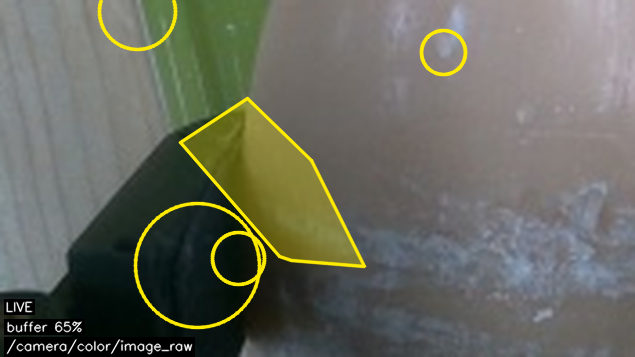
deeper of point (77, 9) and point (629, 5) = Point (77, 9).
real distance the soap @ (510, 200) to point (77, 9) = 11.9 cm.
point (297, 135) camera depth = 7.1 cm.
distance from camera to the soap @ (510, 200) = 6.3 cm.
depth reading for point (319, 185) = 7.0 cm.
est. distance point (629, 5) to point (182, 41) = 8.2 cm.
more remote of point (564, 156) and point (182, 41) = Point (182, 41).
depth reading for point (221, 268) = 7.8 cm.
